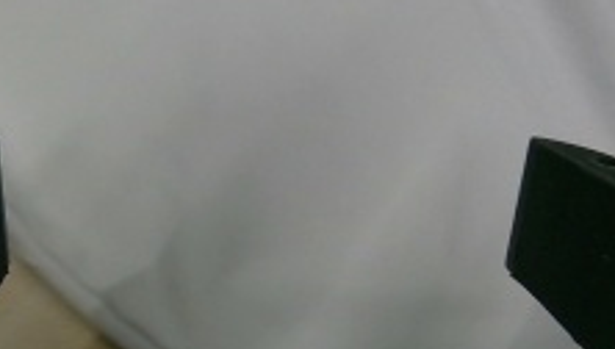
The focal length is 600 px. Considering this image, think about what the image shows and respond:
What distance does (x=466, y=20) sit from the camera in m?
0.161

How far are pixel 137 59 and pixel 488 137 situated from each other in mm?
86

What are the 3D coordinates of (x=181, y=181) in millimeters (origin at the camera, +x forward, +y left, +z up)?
(134, 29, -2)

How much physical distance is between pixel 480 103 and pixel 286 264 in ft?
0.203

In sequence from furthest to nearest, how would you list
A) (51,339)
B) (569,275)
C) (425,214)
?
1. (425,214)
2. (51,339)
3. (569,275)

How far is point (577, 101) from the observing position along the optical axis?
15.5 centimetres

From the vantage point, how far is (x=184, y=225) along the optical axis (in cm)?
13.0

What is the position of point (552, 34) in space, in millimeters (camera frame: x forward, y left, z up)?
(162, -61, 36)

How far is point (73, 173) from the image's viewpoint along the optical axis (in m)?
0.131

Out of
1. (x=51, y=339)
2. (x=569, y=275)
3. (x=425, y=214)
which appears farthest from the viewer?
(x=425, y=214)

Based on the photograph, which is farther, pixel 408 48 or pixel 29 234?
pixel 408 48

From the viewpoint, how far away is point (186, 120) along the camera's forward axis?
0.140 metres

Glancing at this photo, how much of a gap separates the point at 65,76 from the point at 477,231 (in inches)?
4.01

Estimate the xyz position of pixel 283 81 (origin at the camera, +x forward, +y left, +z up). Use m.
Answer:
(0.147, 0.006, 0.023)

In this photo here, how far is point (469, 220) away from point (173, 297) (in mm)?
66

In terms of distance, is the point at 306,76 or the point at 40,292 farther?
the point at 306,76

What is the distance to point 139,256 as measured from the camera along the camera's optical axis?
0.412ft

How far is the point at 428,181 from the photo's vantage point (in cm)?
14.2

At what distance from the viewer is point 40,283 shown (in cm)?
12.0

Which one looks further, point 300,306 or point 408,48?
point 408,48

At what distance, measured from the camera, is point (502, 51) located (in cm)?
15.9

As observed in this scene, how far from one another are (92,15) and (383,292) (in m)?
0.098

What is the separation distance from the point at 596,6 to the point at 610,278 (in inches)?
4.30
